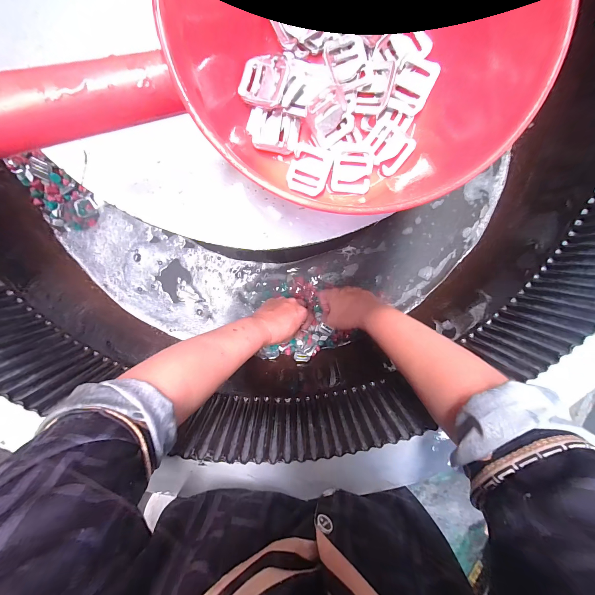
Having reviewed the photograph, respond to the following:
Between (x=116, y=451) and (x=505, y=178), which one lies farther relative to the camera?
(x=505, y=178)

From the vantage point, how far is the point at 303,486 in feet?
0.925

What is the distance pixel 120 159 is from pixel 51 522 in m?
0.234

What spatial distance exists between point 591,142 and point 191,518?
2.046 feet

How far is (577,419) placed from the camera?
88.7 centimetres

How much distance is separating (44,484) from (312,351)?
38.4 centimetres

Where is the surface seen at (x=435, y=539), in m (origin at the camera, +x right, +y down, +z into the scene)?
(0.103, 0.181, 0.202)

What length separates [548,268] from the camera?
35.4 centimetres

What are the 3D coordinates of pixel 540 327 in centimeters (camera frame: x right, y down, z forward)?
(27.8, 3.4, 30.9)

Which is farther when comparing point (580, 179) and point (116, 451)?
point (580, 179)

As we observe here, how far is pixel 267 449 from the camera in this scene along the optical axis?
0.962 feet

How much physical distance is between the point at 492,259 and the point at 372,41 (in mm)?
384

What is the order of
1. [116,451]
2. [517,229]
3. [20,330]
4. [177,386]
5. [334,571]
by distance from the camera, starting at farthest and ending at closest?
[517,229]
[20,330]
[177,386]
[116,451]
[334,571]

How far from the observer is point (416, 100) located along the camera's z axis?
0.200 m

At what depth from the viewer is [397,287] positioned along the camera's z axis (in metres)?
0.487

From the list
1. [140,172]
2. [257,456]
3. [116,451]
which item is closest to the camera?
[116,451]

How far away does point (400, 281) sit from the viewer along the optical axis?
48.6 cm

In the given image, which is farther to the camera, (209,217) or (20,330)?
(20,330)

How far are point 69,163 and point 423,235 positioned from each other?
1.581 ft

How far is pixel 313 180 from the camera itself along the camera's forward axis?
211 mm

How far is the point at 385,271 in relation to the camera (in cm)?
48.4

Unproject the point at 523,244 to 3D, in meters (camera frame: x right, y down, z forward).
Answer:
(0.343, -0.081, 0.409)

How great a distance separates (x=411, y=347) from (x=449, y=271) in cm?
28.4
